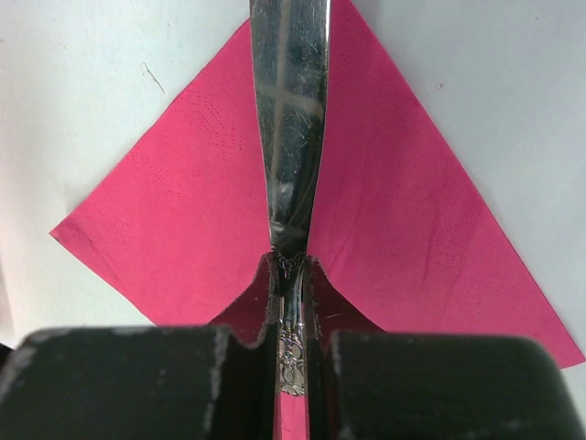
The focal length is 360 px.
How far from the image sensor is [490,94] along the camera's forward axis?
0.409 feet

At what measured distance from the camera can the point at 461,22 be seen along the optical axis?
11.9cm

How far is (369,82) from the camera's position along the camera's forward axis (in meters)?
0.13

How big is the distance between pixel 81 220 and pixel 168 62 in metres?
0.11

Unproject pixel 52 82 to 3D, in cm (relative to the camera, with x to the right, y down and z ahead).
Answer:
(-12.2, -7.0, 17.7)

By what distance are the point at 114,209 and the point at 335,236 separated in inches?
4.80

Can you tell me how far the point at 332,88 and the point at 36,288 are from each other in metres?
0.25

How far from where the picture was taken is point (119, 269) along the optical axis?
21.0cm

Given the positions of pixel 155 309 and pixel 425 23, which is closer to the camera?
pixel 425 23

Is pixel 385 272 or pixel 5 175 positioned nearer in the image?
pixel 385 272

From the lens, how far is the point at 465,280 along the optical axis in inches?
6.08

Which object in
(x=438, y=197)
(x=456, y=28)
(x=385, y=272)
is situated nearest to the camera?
(x=456, y=28)

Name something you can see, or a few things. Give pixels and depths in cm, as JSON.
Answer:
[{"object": "napkin", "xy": [184, 230], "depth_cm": 18.7}, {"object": "knife", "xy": [288, 137], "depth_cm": 10.0}]

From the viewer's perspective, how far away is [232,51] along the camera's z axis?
5.66 inches

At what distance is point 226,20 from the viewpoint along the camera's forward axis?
14.1 centimetres

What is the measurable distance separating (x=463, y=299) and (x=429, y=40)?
107mm

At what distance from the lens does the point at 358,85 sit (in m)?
0.14

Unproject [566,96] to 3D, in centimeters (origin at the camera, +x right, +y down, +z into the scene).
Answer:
(9.0, -4.2, 11.8)
